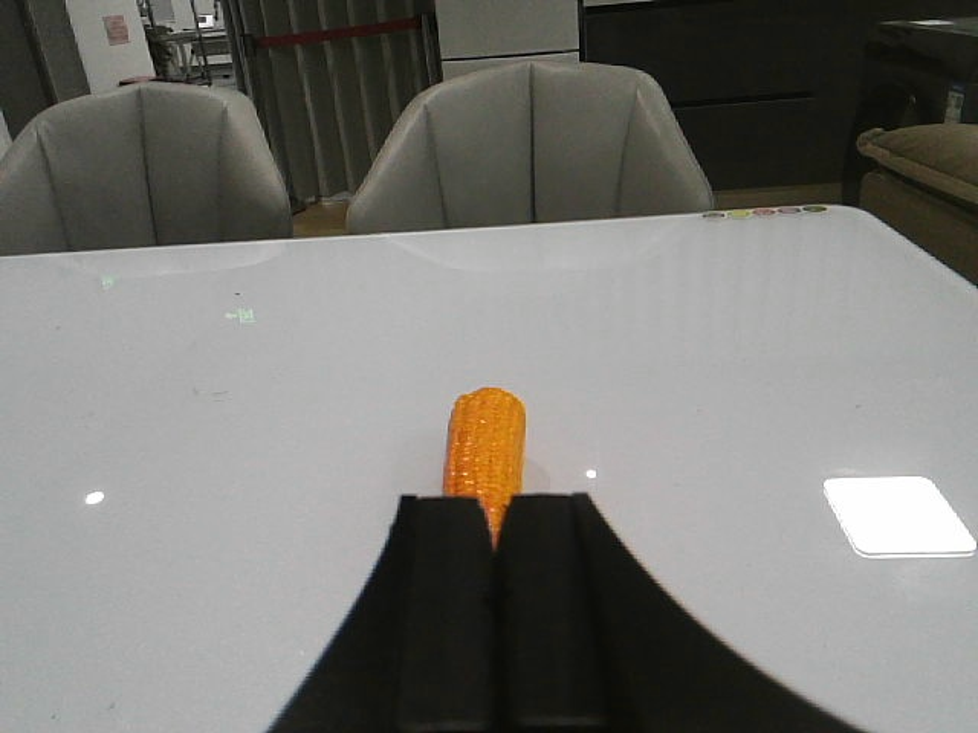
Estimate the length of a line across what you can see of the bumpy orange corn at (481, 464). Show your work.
True size ≈ 4.0 cm
Opposite edges: (445, 461), (521, 469)
Size in pixels = sqrt((521 - 445)^2 + (469 - 461)^2) = 76 px
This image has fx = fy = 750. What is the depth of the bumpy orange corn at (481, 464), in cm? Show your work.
Distance = focal length * true size / size in pixels = 750 * 4.0 / 76 = 39.5 cm
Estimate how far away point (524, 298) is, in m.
0.68
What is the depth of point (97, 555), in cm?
40.4
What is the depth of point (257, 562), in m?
0.39
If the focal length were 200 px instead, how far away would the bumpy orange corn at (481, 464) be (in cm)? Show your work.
Distance = focal length * true size / size in pixels = 200 * 4.0 / 76 = 10.5 cm
